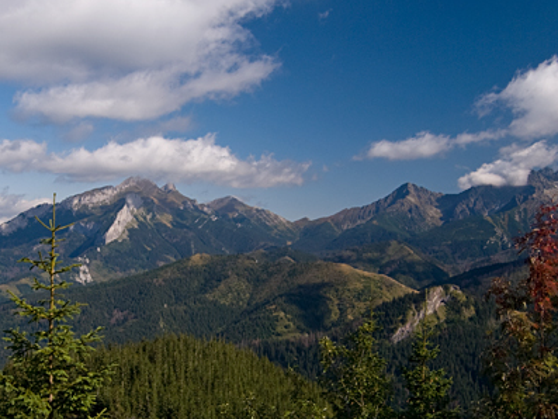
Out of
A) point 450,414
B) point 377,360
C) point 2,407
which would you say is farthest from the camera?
point 377,360

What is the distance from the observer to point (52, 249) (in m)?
13.2

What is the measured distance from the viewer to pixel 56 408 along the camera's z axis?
494 inches

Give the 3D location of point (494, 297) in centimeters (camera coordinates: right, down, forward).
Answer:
(556, 242, 1442)

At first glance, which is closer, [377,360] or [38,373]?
[38,373]

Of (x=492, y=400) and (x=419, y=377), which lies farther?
(x=419, y=377)

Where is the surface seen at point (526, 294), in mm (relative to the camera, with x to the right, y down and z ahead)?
(5814, 2133, 13219)

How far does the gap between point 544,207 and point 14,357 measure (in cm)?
1393

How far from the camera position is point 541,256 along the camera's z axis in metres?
13.2

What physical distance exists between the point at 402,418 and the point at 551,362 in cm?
674

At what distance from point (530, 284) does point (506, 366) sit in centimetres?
203

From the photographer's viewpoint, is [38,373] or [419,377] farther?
[419,377]

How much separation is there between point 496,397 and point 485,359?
96 cm

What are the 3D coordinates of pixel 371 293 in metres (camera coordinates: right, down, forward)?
(3.78, 3.69, 22.38)

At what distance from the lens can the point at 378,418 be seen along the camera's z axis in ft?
58.9

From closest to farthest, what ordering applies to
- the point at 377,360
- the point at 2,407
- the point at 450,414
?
1. the point at 2,407
2. the point at 450,414
3. the point at 377,360

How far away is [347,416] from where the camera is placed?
1995 centimetres

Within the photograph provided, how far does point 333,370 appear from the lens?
20109 mm

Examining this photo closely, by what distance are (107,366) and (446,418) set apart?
1060cm

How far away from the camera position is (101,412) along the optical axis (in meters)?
13.0

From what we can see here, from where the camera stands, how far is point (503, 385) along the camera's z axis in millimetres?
12589

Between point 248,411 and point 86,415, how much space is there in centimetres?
938

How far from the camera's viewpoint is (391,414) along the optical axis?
18026mm
